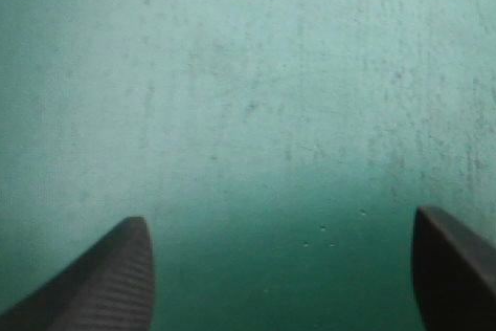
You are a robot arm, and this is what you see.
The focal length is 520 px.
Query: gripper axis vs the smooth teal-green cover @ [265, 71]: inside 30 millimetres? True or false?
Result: true
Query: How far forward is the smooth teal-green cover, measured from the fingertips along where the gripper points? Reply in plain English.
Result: I'd say 188 millimetres.
